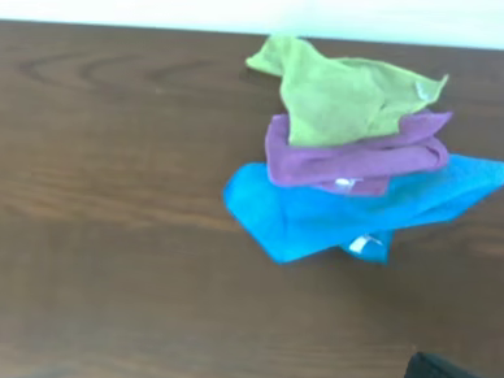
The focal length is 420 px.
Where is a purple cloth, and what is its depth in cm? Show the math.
Position in the image: (348, 169)
Endpoints: (267, 156), (447, 153)
Size in pixels = √((447 - 267)² + (156 - 153)²) = 180 px
Physical size ≈ 22.5 cm
Distance from the camera = focal length × physical size / size in pixels = 420 × 22.5 / 180 = 52.5 cm
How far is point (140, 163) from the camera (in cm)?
55.8
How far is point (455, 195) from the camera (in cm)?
49.1
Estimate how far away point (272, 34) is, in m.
0.659
